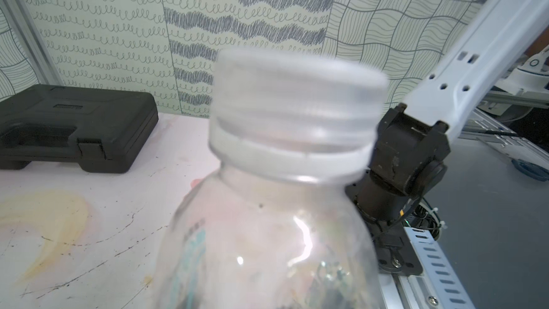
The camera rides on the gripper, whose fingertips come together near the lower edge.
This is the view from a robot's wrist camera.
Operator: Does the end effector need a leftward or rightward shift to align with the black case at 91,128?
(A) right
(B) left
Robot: B
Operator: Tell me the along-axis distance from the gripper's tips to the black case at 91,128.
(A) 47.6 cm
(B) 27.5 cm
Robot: B
